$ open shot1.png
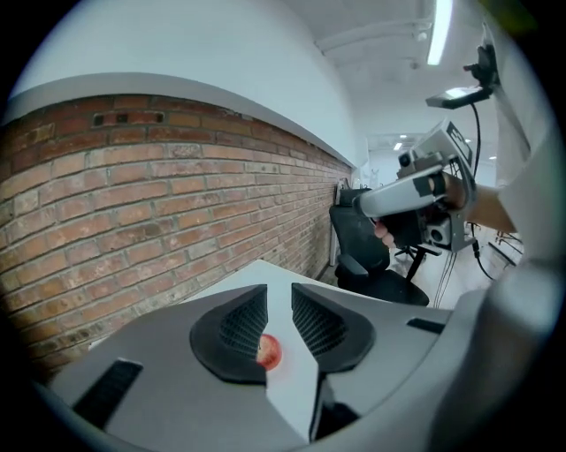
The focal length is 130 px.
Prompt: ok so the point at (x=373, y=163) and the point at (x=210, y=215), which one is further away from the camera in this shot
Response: point at (x=373, y=163)

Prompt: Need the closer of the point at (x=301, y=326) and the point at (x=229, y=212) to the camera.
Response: point at (x=301, y=326)

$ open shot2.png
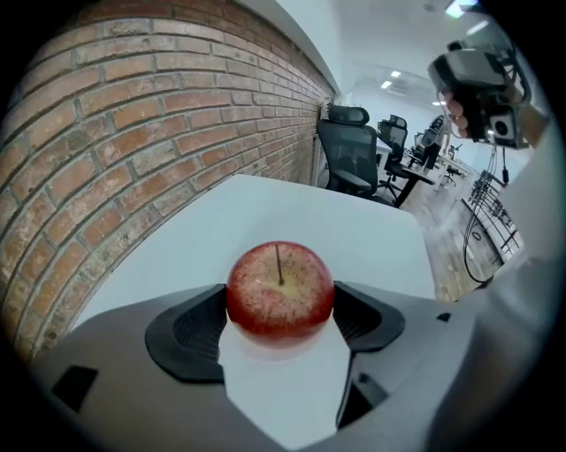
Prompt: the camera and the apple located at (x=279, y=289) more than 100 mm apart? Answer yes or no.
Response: no

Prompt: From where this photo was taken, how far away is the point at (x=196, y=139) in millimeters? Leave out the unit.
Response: 299

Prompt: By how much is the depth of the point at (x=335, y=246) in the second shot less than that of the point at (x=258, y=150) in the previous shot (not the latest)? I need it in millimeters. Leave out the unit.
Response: 368

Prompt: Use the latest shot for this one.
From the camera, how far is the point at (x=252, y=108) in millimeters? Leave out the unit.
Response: 431

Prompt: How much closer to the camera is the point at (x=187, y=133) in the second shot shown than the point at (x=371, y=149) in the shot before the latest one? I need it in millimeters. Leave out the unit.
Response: 2910

